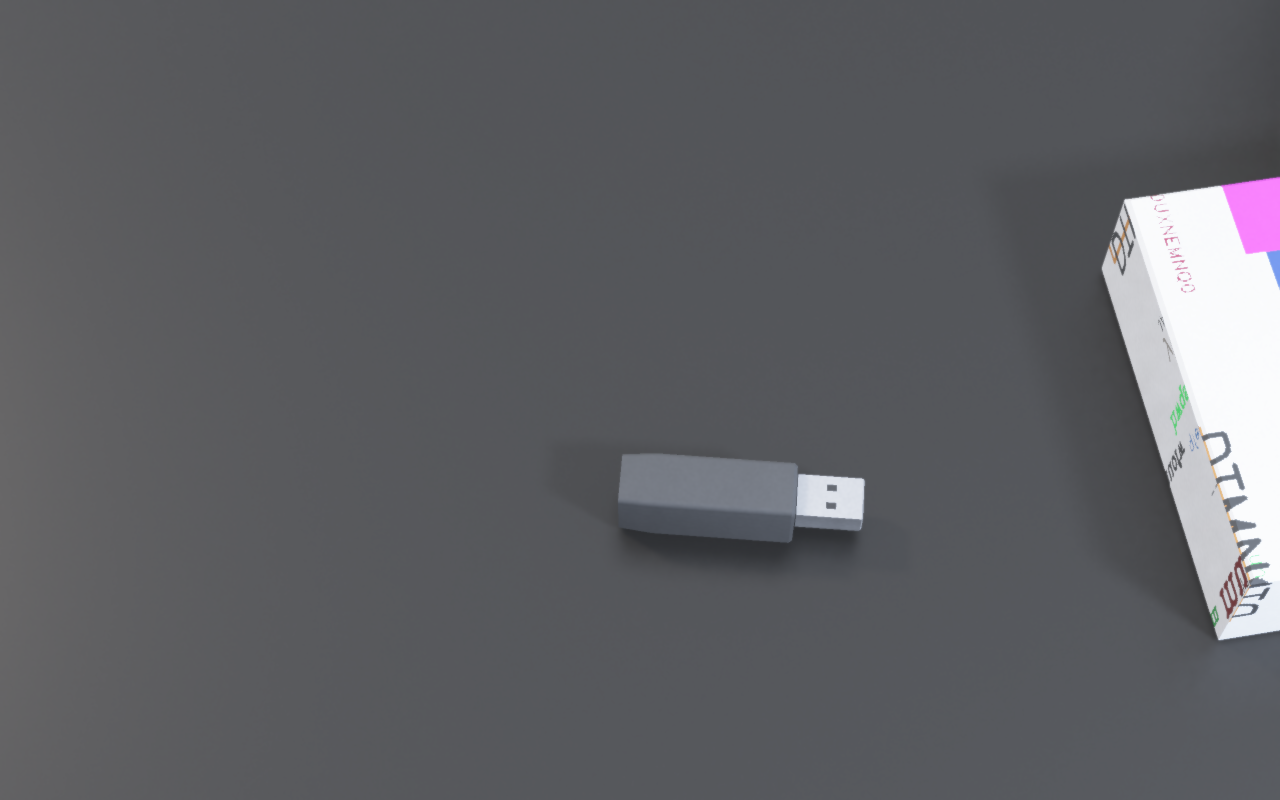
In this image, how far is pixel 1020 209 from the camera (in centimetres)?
44.2

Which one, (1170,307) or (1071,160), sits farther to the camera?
(1071,160)

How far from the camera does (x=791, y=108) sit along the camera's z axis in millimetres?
454

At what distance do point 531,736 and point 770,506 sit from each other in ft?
0.189

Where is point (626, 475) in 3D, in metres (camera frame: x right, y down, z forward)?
(-0.002, 0.013, 0.401)

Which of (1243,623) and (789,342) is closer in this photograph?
(1243,623)

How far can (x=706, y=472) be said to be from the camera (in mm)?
401

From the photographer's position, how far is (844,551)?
16.02 inches

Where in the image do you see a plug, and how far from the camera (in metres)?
(732, 498), 0.398 metres

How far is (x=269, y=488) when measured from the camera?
1.356 feet

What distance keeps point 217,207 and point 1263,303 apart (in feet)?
0.650

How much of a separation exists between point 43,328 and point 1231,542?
0.725 ft

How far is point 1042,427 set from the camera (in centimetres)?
41.9

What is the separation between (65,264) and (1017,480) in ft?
0.608

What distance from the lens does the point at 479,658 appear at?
0.397 metres

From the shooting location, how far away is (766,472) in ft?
1.315

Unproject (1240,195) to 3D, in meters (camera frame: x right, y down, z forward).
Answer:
(0.109, -0.037, 0.413)

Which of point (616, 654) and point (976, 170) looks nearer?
point (616, 654)
